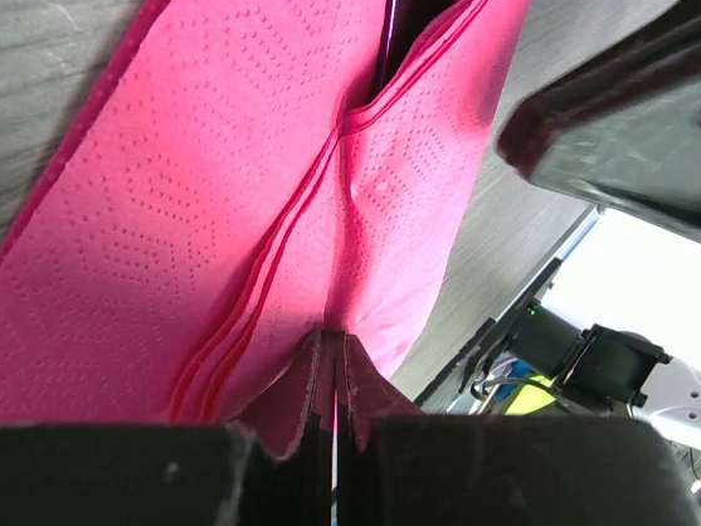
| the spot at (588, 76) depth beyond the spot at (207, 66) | 3.7 cm |
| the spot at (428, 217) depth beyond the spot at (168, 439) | 9.8 cm |
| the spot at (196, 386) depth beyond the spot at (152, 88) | 4.0 cm |
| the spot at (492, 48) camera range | 10.9 cm |
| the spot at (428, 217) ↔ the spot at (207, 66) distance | 7.7 cm |
